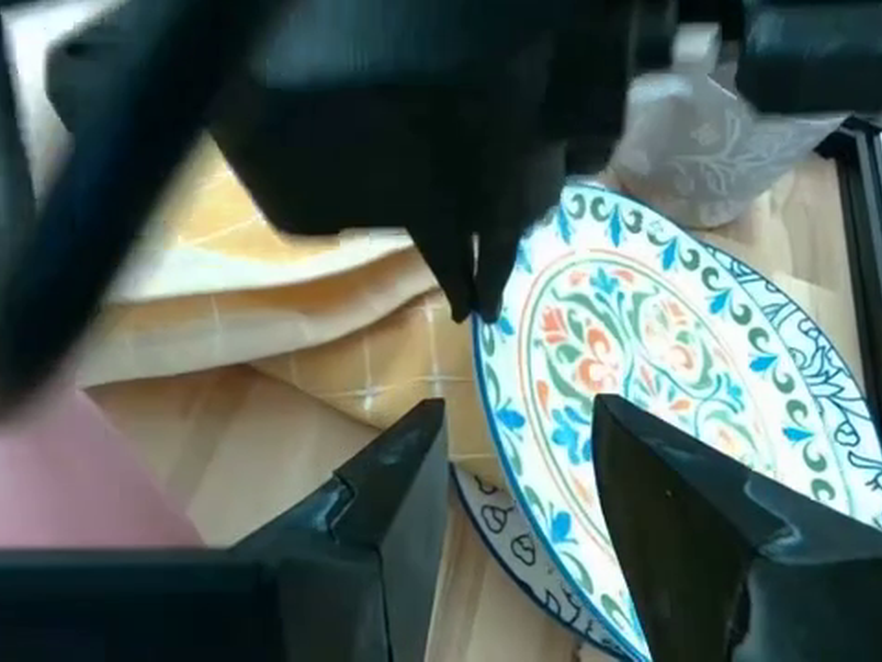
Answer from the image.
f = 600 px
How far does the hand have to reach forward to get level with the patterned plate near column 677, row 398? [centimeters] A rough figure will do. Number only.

15

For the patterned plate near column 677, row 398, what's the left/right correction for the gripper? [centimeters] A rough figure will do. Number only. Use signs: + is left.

-9

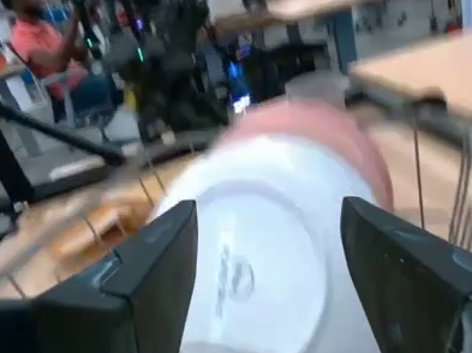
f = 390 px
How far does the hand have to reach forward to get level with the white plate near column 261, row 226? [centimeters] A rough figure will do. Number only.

16

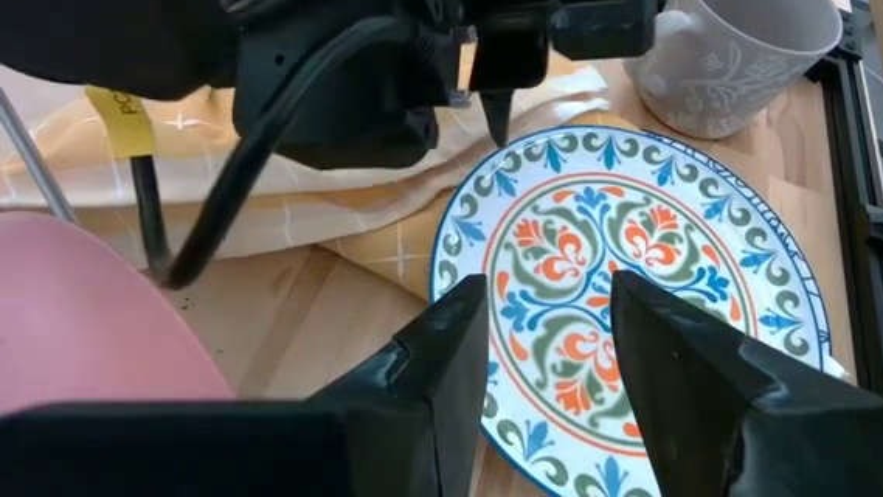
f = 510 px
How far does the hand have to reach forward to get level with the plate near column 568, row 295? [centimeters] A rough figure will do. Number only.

13

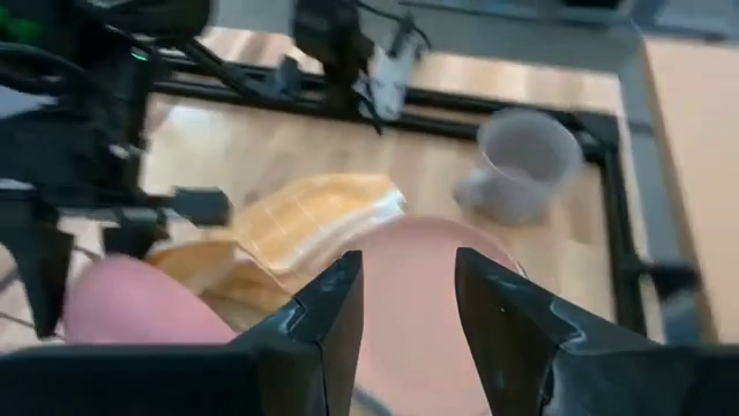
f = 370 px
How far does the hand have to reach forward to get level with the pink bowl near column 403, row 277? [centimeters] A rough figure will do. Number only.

25

